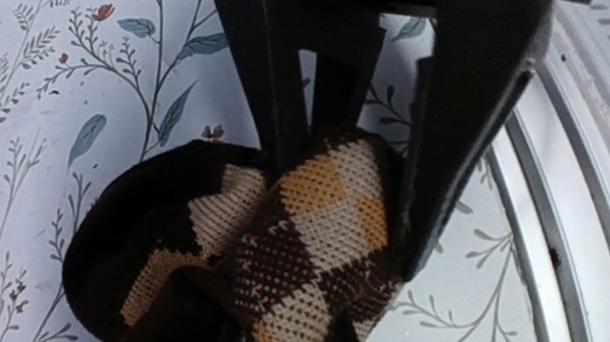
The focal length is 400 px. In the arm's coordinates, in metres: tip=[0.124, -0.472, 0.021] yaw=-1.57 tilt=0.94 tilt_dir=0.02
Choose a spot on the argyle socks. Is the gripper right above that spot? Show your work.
Argyle socks: pixel (309, 252)
Spot straight below the gripper: (291, 319)
Offset right in the image ≈ 0.005 m
Offset up in the image ≈ 0.014 m
Image right, in the arm's axes = (cos(yaw), sin(yaw)) = (cos(-1.57), sin(-1.57)) = (0.001, -1.000)
Image up, in the arm's axes = (-sin(yaw), cos(yaw)) = (1.000, 0.001)
Move = offset right · image right + offset up · image up = 0.005 · (0.001, -1.000) + 0.014 · (1.000, 0.001) = (0.014, -0.005) m
New position = tip + move = (0.124, -0.472) + (0.014, -0.005) = (0.138, -0.477) m
Length of the move = √(0.014² + (-0.005)²) = 0.015 m
Lined up (within 0.02 m)? 0.015 < 0.02, so yes
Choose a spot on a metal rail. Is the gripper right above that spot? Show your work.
Metal rail: pixel (601, 229)
Spot straight below the gripper: (291, 319)
Offset right in the image ≈ 0.121 m
Offset up in the image ≈ 0.019 m
Image right, in the arm's axes = (cos(yaw), sin(yaw)) = (cos(-1.57), sin(-1.57)) = (0.001, -1.000)
Image up, in the arm's axes = (-sin(yaw), cos(yaw)) = (1.000, 0.001)
Move = offset right · image right + offset up · image up = 0.121 · (0.001, -1.000) + 0.019 · (1.000, 0.001) = (0.019, -0.121) m
New position = tip + move = (0.124, -0.472) + (0.019, -0.121) = (0.143, -0.593) m
Length of the move = √(0.019² + (-0.121)²) = 0.122 m
Lined up (within 0.02 m)? 0.122 ≥ 0.02, so no
